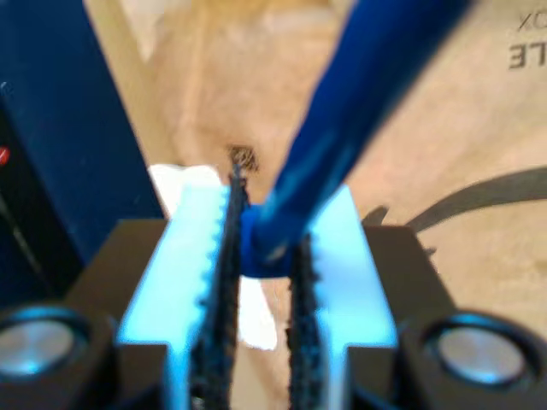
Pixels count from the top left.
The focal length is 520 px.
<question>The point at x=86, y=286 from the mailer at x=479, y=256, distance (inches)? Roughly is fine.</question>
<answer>11</answer>
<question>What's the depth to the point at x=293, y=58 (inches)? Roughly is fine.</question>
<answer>10</answer>
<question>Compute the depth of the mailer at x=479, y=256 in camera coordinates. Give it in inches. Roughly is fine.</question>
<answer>12</answer>
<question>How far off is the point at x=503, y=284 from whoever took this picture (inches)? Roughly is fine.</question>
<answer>12</answer>
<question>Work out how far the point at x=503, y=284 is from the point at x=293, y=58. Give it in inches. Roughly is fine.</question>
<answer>7</answer>
